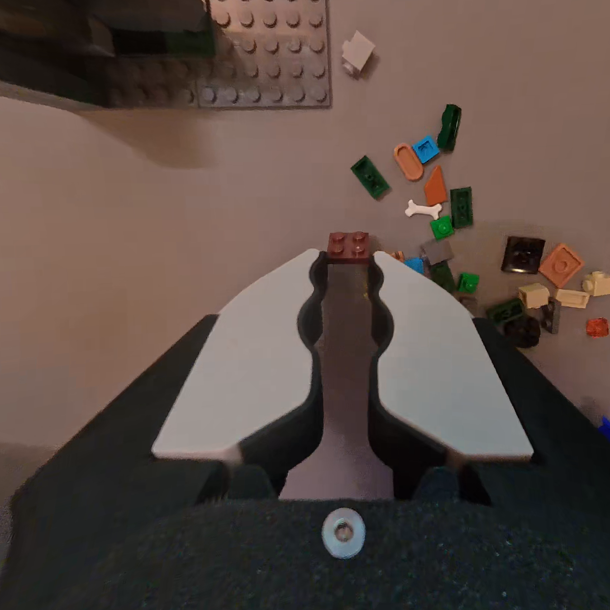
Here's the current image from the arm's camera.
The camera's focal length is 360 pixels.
Is the spot at pixel (459, 64) or is the spot at pixel (121, 182) the farther one from the camera?
1. the spot at pixel (459, 64)
2. the spot at pixel (121, 182)

2

Depth to the small dark reddish-brown plate seen at (349, 246), please.
1. 0.08 m
2. 0.39 m
3. 0.14 m
4. 0.23 m

3

Measure the straight-line distance from the spot at pixel (400, 125) to the small dark reddish-brown plate seen at (349, 246).
1. 0.02 m
2. 0.05 m

2

how far away is the spot at pixel (540, 183) from the camera in this shot
1. 0.14 m
2. 0.07 m

1

If I'm looking through this camera, how far away is the spot at pixel (400, 125)?
1. 0.14 m
2. 0.08 m
3. 0.05 m

1

What's the z-distance of the spot at pixel (518, 54) from the camera?
1. 0.45 m
2. 0.24 m
3. 0.13 m

3

Checking: how far is the spot at pixel (173, 452) from my camera right now?
1. 0.13 m
2. 0.07 m

2

Estimate the camera's range to the spot at pixel (223, 481).
1. 0.03 m
2. 0.07 m

2

